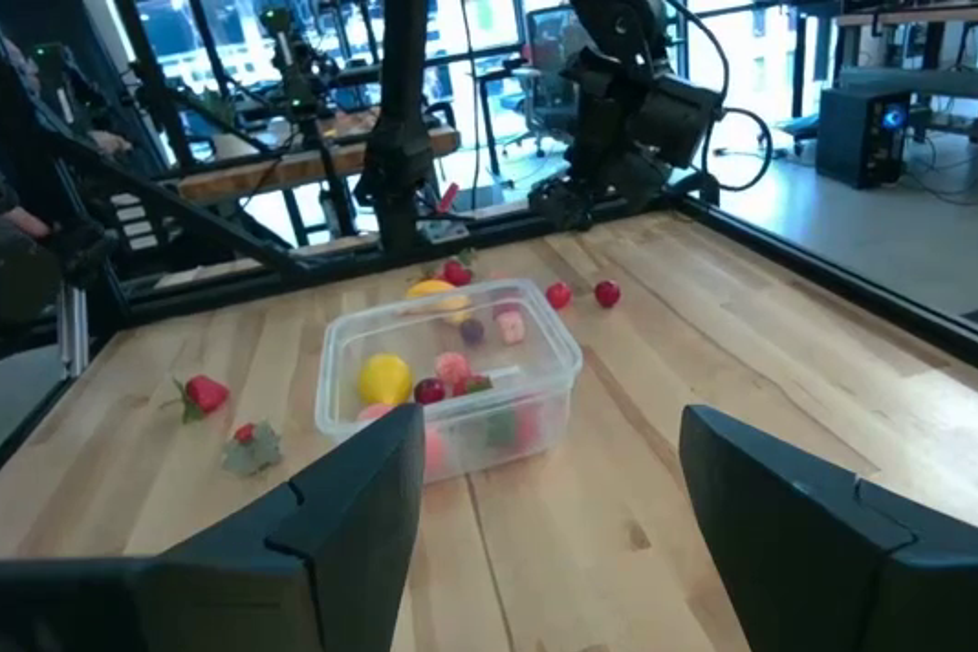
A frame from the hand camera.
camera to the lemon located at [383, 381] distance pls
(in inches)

About 17.2 in from the camera.

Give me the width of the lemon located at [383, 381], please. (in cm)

It's about 3.9 cm across.

